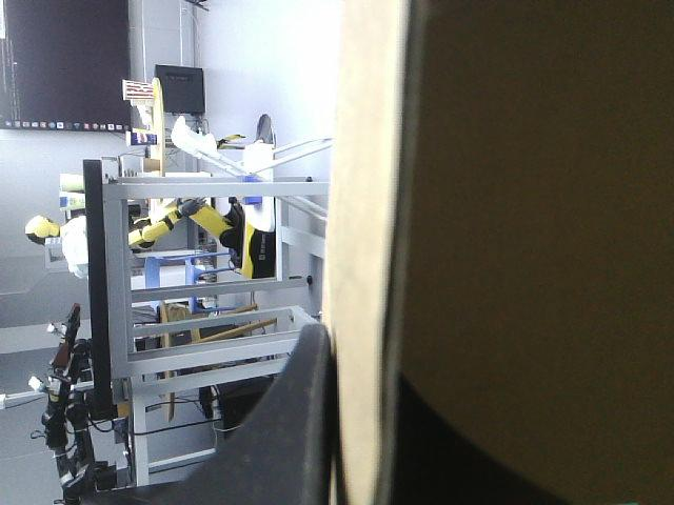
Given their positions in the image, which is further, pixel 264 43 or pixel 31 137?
pixel 31 137

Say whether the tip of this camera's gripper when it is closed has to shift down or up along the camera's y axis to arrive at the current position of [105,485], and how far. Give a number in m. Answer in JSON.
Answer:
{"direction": "down", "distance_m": 0.875}

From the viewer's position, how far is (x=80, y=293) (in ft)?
17.466

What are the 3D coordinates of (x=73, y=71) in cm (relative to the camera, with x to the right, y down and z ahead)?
(-271.6, -163.0, 549.0)

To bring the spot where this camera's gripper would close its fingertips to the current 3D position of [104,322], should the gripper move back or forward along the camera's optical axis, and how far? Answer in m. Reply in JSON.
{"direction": "forward", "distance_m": 1.463}

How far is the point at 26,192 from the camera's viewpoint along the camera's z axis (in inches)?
213.60

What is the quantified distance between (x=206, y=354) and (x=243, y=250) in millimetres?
1794

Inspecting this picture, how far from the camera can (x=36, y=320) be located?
203.16 inches

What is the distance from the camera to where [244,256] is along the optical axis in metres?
3.477

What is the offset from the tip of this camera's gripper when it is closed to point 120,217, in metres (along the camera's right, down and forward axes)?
(-0.658, -0.061, 1.495)

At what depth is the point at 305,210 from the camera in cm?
272.6

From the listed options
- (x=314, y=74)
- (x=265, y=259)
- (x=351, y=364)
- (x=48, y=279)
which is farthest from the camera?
(x=48, y=279)

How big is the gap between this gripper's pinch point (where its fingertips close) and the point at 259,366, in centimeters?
194.5

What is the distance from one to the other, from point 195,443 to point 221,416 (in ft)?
1.477

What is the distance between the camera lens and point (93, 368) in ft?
5.196

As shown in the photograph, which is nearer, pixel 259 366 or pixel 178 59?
pixel 259 366

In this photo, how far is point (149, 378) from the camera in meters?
1.806

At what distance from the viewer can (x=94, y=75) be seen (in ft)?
18.264

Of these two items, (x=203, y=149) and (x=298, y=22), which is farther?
(x=298, y=22)

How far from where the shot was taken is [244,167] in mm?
2414

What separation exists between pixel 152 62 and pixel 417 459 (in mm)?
6278

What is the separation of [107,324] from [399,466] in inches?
66.62

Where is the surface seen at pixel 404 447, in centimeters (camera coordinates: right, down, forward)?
(1.0, 3.0, 7.0)

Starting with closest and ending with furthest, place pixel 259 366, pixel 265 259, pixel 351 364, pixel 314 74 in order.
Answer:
1. pixel 351 364
2. pixel 259 366
3. pixel 314 74
4. pixel 265 259

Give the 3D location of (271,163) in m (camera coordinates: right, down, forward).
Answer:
(-0.282, -0.287, 2.354)

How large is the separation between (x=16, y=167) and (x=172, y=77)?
1826 mm

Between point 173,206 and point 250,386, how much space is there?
1552 mm
